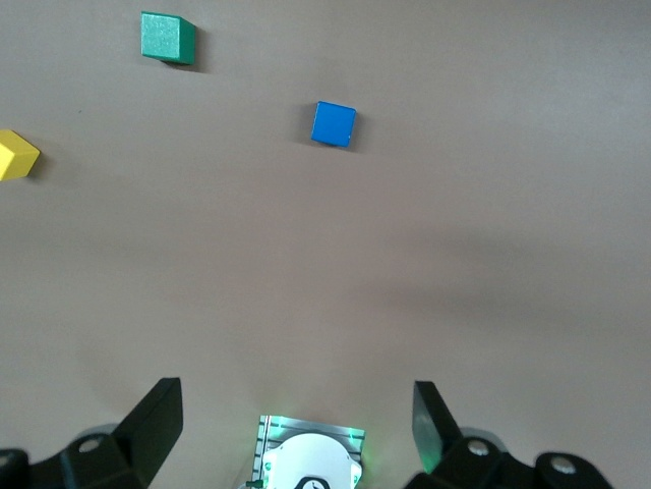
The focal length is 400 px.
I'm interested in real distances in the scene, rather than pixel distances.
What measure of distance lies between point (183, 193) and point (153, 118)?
11.1 cm

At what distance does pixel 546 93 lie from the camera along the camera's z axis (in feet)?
1.754

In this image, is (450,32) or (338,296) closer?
(450,32)

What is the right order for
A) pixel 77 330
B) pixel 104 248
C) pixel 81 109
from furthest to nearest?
pixel 77 330
pixel 104 248
pixel 81 109

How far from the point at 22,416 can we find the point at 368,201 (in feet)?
2.453

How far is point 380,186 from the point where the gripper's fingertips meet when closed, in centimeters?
45.0

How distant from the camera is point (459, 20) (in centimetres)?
51.0

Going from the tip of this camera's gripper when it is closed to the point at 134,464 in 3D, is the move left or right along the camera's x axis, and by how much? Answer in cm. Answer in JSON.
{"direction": "left", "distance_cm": 4.6}

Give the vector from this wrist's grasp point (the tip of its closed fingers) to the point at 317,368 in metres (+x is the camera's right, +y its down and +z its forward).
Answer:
(-0.007, 0.151, 0.515)

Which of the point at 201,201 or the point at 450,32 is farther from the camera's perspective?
the point at 201,201

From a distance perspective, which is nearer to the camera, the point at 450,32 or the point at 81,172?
the point at 450,32

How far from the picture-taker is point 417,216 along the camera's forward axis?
0.593 meters

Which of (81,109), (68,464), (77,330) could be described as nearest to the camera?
(68,464)

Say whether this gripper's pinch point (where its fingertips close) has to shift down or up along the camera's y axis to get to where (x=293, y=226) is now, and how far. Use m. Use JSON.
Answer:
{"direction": "up", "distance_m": 0.089}

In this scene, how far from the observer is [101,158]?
0.574m

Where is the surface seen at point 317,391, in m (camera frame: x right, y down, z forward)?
(-0.018, 0.257, 0.693)

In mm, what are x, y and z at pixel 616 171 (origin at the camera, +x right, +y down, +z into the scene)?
(418, -108, 565)

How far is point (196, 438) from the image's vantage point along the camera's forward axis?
731 millimetres

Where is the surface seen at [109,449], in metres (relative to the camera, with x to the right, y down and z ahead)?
(-0.059, 0.055, 0.105)

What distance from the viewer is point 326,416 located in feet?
2.329

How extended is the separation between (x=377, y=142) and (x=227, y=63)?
23.2cm

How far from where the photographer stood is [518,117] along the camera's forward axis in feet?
1.789

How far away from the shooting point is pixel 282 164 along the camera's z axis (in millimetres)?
572

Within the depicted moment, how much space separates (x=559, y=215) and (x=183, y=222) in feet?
1.869

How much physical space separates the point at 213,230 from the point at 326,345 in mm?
265

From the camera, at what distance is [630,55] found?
0.518 metres

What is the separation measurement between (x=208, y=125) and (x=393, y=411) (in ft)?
1.860
